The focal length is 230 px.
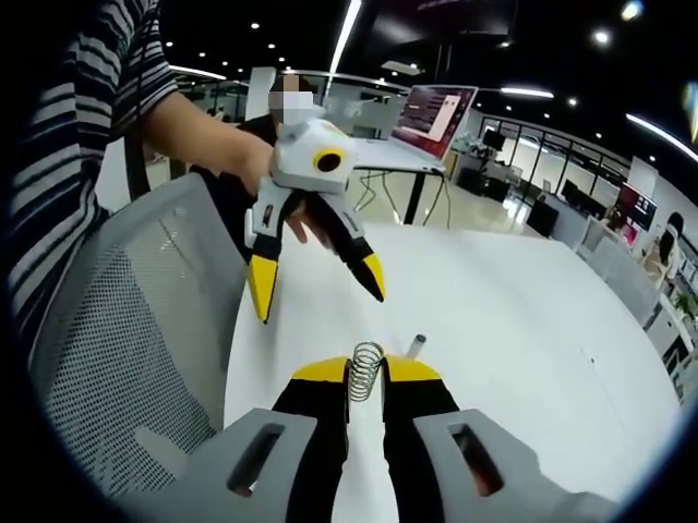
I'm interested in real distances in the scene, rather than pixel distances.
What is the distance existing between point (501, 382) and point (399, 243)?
1.110 feet

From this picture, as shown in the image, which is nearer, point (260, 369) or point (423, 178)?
point (260, 369)

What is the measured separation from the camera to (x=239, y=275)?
0.325 meters

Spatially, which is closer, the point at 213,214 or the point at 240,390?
the point at 240,390

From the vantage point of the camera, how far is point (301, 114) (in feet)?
0.581

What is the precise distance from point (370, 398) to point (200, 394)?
0.182 meters

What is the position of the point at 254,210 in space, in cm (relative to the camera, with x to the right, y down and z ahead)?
(-8.7, -4.2, 18.1)

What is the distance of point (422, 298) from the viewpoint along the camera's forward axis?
350 mm

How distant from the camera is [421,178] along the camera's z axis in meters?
0.747

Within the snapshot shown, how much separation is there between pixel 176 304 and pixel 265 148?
0.200 meters

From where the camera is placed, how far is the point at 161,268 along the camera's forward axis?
7.08 inches

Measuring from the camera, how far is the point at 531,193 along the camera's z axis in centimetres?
375.1

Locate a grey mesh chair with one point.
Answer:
[121, 316]

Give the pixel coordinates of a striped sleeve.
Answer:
[77, 131]

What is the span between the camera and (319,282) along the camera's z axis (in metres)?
0.346

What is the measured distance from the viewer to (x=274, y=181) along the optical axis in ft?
0.660

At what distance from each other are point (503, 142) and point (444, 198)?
1914mm

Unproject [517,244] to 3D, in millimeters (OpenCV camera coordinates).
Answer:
(509, -50, 606)

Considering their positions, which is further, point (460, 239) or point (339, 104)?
point (339, 104)
